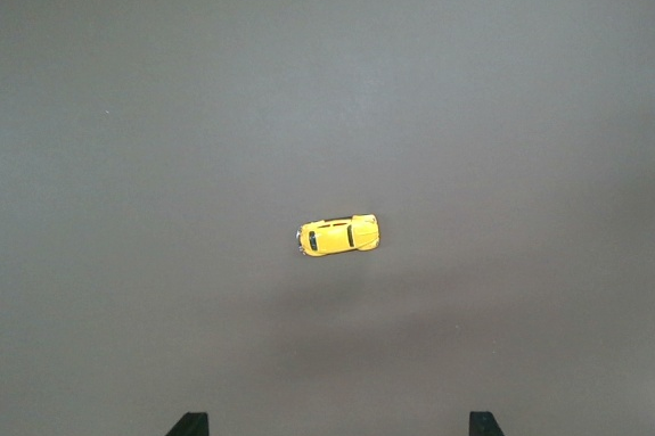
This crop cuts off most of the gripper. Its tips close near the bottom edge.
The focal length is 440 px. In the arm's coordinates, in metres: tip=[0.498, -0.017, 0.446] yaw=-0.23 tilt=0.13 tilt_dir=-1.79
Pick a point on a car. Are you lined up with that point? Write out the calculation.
Car: pixel (337, 235)
Spot straight below the gripper: (359, 230)
Gap right in the image ≈ -0.029 m
Gap up in the image ≈ -0.005 m
Image right, in the arm's axes = (cos(yaw), sin(yaw)) = (cos(-0.23), sin(-0.23)) = (0.974, -0.228)
Image up, in the arm's axes = (-sin(yaw), cos(yaw)) = (0.228, 0.974)
Move = gap right * image right + gap up * image up = -0.029 * (0.974, -0.228) + (-0.005) * (0.228, 0.974) = (-0.029, 0.002) m
Target = tip + move = (0.498, -0.017) + (-0.029, 0.002) = (0.469, -0.015) m
Distance to move = sqrt((-0.029)^2 + 0.002^2) = 0.029 m
Lined up (within 0.02 m)? 0.029 >= 0.02, so no
